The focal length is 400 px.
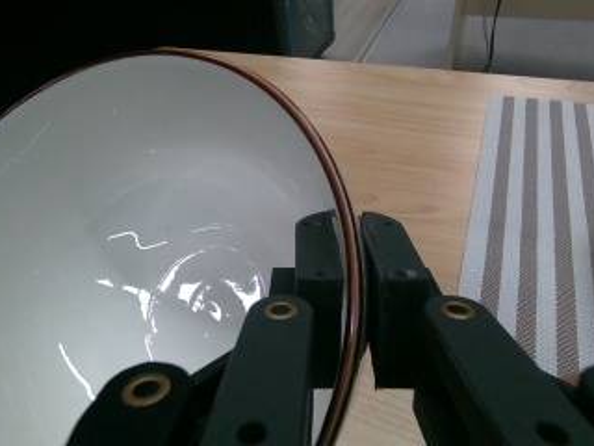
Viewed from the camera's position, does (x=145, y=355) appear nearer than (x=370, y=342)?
No

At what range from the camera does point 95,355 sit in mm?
170

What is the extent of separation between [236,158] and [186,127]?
23 millimetres

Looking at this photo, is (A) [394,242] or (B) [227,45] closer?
(A) [394,242]

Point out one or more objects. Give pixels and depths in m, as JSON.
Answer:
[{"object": "bowl", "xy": [134, 270], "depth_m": 0.178}]

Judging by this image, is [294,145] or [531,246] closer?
[294,145]

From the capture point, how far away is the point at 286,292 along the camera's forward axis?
8.2cm

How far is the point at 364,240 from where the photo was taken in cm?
9.1

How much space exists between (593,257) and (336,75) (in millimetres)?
353

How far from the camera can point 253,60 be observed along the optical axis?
570mm

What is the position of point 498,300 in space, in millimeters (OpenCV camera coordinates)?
(132, 51, 258)

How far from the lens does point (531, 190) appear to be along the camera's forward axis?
32.4 centimetres

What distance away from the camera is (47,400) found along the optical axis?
155 mm

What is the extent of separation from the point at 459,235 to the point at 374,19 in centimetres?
250.6

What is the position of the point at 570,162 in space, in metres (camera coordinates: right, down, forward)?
(0.241, -0.053, 0.343)

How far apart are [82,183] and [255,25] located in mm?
1475

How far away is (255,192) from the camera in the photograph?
0.525 feet

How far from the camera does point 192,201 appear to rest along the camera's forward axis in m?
0.17
